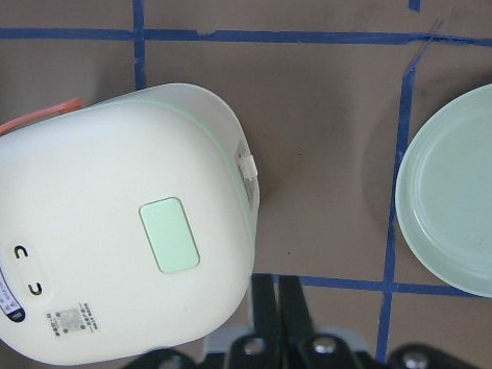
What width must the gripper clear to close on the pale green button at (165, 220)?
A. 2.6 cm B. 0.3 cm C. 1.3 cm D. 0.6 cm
A. 2.6 cm

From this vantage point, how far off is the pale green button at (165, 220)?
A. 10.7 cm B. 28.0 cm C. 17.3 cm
B. 28.0 cm

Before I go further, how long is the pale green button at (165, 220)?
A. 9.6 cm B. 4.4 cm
B. 4.4 cm

